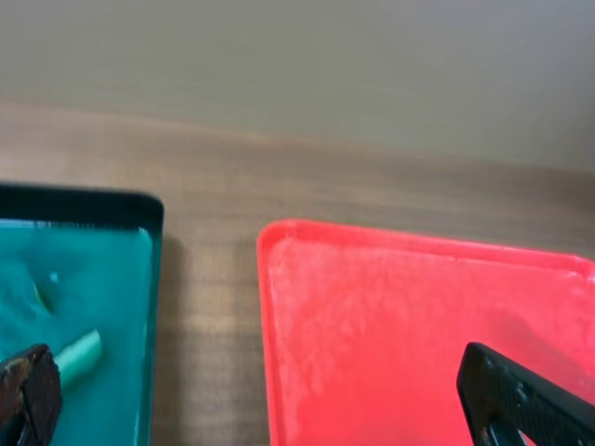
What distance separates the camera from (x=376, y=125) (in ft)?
2.11

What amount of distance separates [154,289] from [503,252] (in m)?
0.37

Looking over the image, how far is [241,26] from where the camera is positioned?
0.51 metres

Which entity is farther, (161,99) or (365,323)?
(161,99)

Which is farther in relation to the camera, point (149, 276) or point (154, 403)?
point (149, 276)

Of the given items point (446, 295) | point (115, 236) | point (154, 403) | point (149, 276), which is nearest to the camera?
point (154, 403)

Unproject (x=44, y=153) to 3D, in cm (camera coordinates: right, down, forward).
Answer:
(-28.6, -7.9, 42.8)

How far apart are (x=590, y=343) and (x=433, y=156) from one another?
369mm

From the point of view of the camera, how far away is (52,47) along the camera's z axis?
1.552 ft

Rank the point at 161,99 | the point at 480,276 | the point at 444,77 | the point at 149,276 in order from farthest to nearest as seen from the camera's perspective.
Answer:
the point at 444,77 → the point at 161,99 → the point at 480,276 → the point at 149,276

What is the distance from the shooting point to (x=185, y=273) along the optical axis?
33.4 cm

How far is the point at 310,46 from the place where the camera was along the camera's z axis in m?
0.55

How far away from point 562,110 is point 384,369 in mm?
616

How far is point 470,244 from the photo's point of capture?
45.0cm

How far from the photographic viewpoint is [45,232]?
32.6cm

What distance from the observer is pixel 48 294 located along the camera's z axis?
0.28m

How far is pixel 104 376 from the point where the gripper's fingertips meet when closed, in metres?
0.19

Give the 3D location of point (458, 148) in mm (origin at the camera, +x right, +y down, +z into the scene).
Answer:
(267, -126, 701)

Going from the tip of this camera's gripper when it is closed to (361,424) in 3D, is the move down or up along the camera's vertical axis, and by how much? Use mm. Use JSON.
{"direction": "down", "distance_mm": 95}

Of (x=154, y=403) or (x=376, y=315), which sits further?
(x=376, y=315)

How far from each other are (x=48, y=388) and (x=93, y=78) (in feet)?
1.71

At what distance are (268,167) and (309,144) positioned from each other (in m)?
0.11

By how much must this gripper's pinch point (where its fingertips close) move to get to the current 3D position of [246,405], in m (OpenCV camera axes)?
(-0.023, 0.082, 0.159)

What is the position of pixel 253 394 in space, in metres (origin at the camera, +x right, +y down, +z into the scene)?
(-0.029, 0.112, 0.261)

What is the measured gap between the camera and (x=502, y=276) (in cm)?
43.8

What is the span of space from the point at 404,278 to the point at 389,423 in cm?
15.5

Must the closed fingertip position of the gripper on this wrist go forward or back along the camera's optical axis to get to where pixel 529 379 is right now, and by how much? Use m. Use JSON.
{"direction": "back", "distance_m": 0.017}
